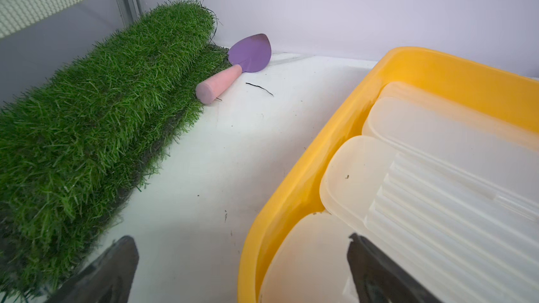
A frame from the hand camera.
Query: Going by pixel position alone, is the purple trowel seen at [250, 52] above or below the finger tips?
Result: above
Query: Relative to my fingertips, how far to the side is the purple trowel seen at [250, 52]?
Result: 0.6 centimeters right
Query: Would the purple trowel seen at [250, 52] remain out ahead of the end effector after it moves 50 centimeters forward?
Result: no
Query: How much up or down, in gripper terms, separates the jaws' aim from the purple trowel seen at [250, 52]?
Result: 2.8 centimeters up
